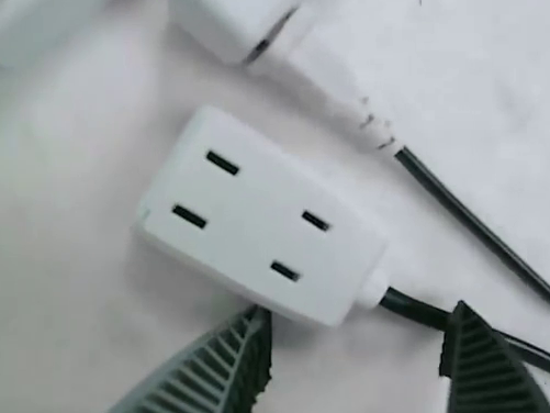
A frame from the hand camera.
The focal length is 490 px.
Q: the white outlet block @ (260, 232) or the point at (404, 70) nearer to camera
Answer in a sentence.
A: The white outlet block @ (260, 232) sits closer.
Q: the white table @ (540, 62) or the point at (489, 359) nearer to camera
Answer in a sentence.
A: The point at (489, 359) sits closer.
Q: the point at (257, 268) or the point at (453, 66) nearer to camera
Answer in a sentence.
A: The point at (257, 268) sits closer.
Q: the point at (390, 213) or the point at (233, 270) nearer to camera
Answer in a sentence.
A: The point at (233, 270) sits closer.
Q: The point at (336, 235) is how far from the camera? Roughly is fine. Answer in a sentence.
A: It's 10 centimeters away.
